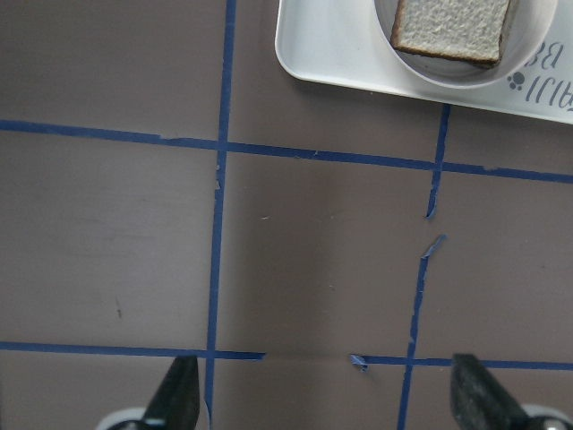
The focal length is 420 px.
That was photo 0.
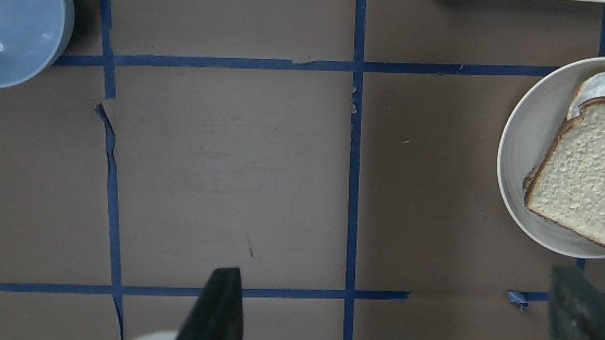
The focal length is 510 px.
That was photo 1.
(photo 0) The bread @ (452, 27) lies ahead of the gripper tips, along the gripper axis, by 280 mm.
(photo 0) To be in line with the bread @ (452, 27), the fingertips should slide 148 mm right.
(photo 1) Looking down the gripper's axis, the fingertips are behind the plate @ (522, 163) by 343 mm.
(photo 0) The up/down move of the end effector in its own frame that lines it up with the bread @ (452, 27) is 216 mm up.
